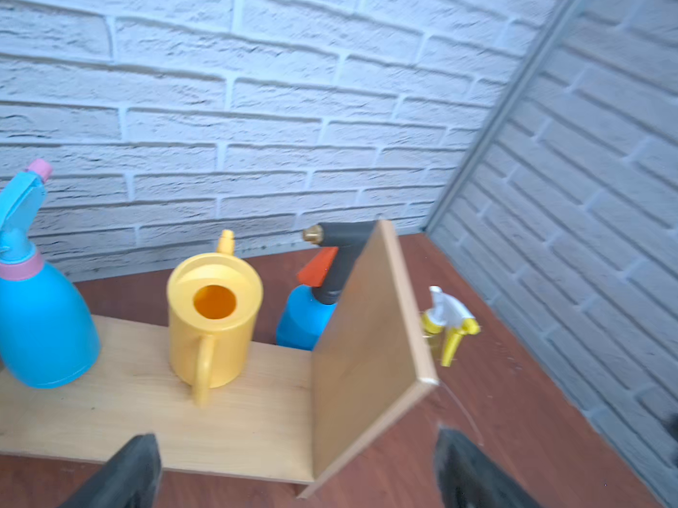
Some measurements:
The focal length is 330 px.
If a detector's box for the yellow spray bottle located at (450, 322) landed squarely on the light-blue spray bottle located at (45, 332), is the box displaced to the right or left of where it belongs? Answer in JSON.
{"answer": "left"}
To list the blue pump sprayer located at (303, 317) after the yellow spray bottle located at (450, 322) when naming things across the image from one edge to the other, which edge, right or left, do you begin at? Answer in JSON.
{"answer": "right"}
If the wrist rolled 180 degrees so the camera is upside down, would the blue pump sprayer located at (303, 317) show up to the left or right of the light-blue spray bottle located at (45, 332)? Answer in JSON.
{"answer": "left"}
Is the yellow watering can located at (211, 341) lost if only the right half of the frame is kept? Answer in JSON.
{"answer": "yes"}
